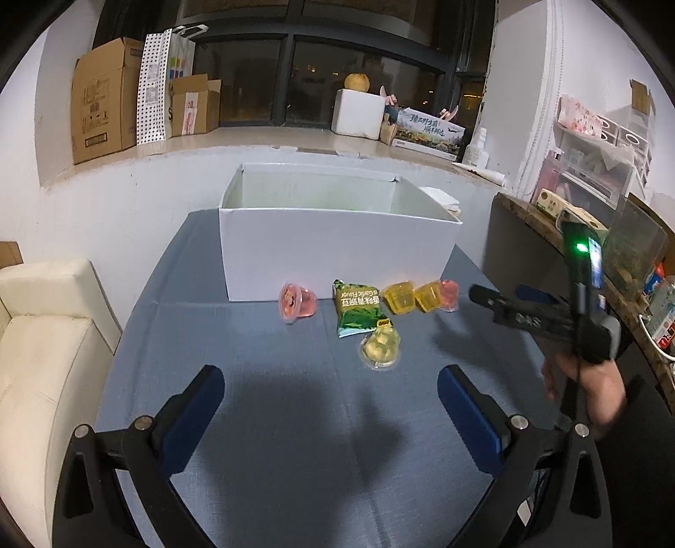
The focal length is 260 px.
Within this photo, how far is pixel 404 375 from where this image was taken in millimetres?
255

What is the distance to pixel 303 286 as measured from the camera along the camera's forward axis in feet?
1.000

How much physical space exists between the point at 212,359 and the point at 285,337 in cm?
8.1

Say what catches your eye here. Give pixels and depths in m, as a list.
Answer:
- pale yellow cup (380, 348): 0.261 m
- blue-grey table (270, 422): 0.197 m
- white box (333, 257): 0.286 m
- pink jelly cup (296, 302): 0.275 m
- green snack packet (359, 310): 0.294 m

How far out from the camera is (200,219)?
1.495 feet

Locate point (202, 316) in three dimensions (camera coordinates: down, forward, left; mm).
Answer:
(29, 273, 150)

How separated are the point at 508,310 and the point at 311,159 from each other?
0.490m

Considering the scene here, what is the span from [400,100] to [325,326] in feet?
3.681

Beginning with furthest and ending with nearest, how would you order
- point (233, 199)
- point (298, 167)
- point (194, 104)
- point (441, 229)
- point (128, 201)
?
point (194, 104)
point (128, 201)
point (298, 167)
point (233, 199)
point (441, 229)

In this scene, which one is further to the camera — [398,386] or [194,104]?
[194,104]

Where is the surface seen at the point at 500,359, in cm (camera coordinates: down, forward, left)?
(9.0, 28.5, -22.4)

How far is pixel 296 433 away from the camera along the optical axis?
193mm

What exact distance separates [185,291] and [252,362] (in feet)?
0.469

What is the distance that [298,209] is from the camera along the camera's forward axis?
0.239 meters

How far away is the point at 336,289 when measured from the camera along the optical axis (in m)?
0.305

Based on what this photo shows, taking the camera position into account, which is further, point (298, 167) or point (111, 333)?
point (111, 333)

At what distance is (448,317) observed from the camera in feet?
1.102

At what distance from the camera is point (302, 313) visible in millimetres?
289
